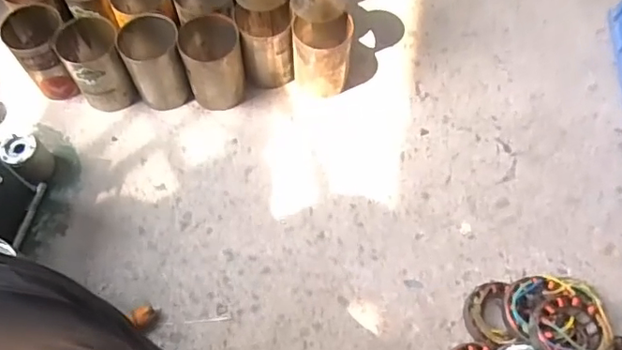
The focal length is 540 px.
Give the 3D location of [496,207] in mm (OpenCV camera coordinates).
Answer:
(280, 50, 830)

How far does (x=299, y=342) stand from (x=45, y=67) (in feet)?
1.83

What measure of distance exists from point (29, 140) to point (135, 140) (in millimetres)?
155

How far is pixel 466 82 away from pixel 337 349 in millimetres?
493

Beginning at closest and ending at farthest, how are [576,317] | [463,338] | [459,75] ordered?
[576,317] < [463,338] < [459,75]

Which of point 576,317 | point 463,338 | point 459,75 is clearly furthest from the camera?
point 459,75

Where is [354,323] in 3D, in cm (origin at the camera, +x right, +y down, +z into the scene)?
(6.0, 20.4, 74.8)

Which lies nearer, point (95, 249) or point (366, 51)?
point (95, 249)

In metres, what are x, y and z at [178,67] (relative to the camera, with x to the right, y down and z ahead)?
(-0.203, -0.165, 0.827)

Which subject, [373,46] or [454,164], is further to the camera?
[373,46]

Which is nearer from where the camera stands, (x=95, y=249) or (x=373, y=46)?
(x=95, y=249)

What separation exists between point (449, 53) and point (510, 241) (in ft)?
1.14

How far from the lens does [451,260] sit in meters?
0.79

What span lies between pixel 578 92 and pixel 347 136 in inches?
15.87

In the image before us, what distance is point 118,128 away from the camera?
34.53 inches

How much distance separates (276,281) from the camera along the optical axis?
778 millimetres

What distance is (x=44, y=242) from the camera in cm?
78.5

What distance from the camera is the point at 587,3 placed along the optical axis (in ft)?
3.34

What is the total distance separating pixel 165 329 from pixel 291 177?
0.29 metres

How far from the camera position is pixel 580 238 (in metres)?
0.81

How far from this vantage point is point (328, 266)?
78.5 cm

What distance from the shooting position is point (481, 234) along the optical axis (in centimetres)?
81.2

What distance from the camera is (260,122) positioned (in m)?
0.88
